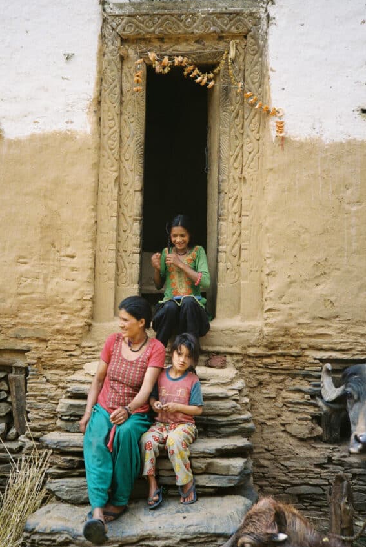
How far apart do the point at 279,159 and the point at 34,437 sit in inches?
135

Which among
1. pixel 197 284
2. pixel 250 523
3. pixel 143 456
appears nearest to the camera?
pixel 250 523

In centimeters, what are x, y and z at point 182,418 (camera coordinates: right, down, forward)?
(0, 107, 427)

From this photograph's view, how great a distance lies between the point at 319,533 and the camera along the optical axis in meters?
2.16

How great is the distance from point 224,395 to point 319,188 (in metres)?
2.11

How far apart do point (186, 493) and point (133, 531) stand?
1.57 feet

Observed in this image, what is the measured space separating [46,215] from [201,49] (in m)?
2.18

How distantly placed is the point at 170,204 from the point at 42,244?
4216 mm

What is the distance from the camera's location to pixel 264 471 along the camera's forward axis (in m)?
5.41

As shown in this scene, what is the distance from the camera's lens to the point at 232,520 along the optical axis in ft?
12.6

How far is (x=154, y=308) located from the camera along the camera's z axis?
6.87 meters

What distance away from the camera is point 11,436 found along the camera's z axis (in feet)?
18.1

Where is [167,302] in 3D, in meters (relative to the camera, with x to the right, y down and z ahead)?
(-0.14, 0.26, 5.19)

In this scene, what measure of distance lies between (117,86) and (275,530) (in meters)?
4.54

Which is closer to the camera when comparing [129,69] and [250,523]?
[250,523]

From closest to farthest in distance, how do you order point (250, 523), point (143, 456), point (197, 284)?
point (250, 523) → point (143, 456) → point (197, 284)

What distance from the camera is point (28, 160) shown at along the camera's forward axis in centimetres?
547

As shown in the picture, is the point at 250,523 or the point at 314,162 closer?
the point at 250,523

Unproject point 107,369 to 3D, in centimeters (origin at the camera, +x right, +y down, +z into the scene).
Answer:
(-58, 73, 442)

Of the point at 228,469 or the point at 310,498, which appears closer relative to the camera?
the point at 228,469

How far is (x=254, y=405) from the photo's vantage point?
546 cm

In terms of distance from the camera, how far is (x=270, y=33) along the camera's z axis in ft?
18.0

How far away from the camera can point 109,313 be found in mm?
5527
